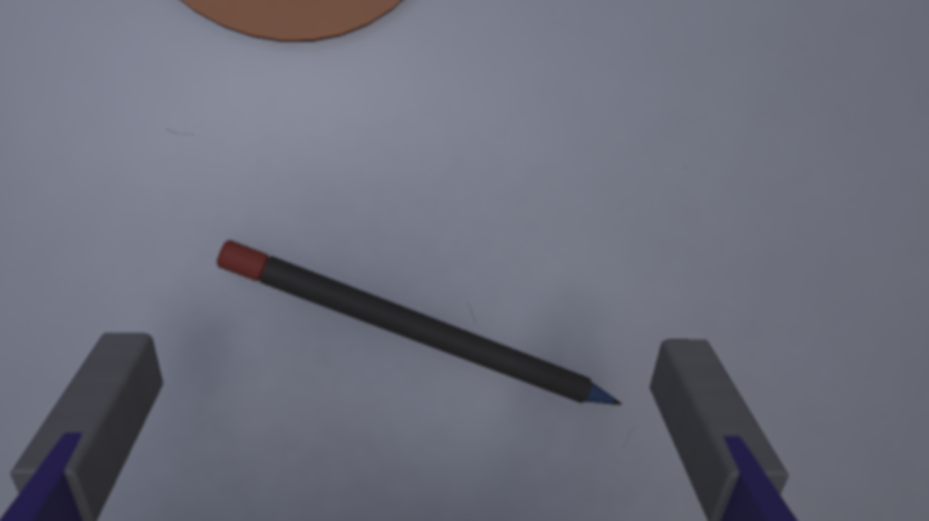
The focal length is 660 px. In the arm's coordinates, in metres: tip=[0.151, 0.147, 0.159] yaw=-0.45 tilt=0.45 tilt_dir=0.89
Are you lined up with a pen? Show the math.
Pen: pixel (408, 323)
Going straight down, the gripper lands at: (387, 308)
Gap right in the image ≈ 0.007 m
Gap up in the image ≈ -0.005 m
Image right, in the arm's axes = (cos(yaw), sin(yaw)) = (cos(-0.45), sin(-0.45)) = (0.900, -0.435)
Image up, in the arm's axes = (-sin(yaw), cos(yaw)) = (0.435, 0.900)
Move = gap right × image right + gap up × image up = 0.007 × (0.900, -0.435) + (-0.005) × (0.435, 0.900) = (0.004, -0.008) m
Goal = tip + move = (0.151, 0.147) + (0.004, -0.008) = (0.155, 0.139) m
Distance to move = √(0.004² + (-0.008)²) = 0.009 m
Lined up (within 0.02 m)? 0.009 < 0.02, so yes
